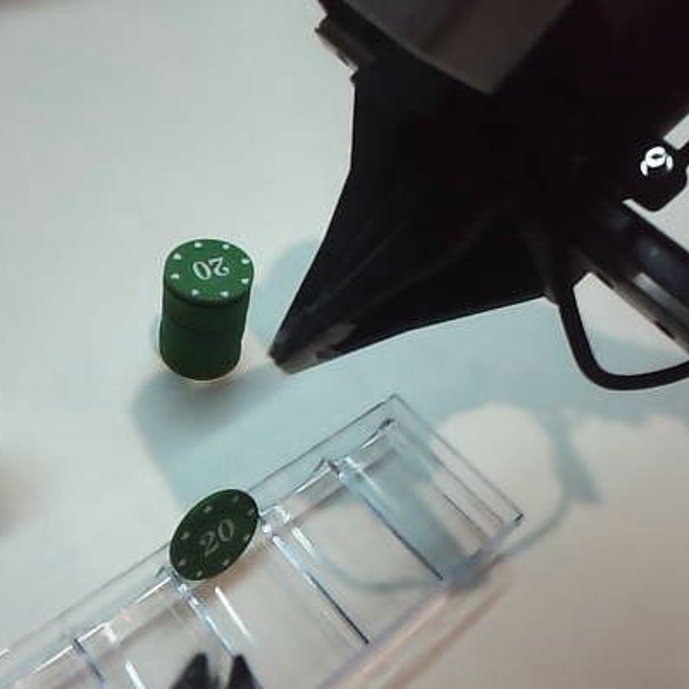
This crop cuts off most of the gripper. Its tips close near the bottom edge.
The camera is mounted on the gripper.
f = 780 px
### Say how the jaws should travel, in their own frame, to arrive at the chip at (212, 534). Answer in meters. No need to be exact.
Left by 0.02 meters, then down by 0.11 meters, then forward by 0.16 meters

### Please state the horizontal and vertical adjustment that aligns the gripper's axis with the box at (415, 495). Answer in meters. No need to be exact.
Right by 0.06 meters, then down by 0.13 meters

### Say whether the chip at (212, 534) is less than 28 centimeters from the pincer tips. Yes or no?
Yes

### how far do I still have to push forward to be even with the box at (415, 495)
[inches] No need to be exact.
8 inches

